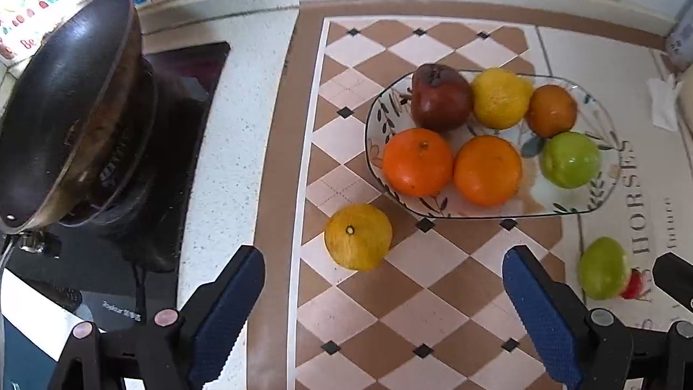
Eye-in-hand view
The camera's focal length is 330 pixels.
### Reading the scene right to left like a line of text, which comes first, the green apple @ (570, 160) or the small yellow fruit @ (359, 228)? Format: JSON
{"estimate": "the green apple"}

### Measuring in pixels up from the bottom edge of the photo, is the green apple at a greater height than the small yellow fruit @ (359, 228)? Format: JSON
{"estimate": "yes"}

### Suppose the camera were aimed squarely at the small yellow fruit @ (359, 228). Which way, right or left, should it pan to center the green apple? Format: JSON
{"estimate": "right"}

